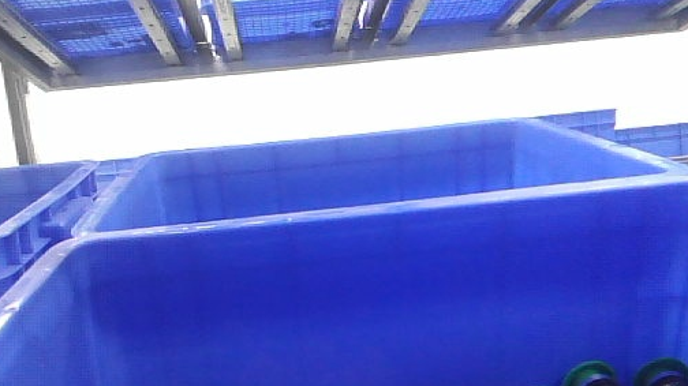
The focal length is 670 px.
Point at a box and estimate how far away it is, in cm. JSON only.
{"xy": [479, 157], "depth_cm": 74.9}
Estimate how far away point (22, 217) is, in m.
0.50
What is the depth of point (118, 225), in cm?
53.2
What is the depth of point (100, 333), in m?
0.43
